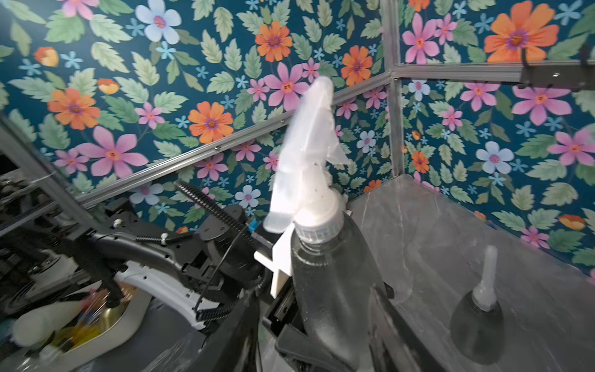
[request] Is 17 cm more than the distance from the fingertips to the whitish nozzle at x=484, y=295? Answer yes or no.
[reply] No
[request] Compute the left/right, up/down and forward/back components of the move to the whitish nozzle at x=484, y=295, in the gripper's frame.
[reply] 27.6 cm to the right, 20.8 cm down, 15.9 cm forward
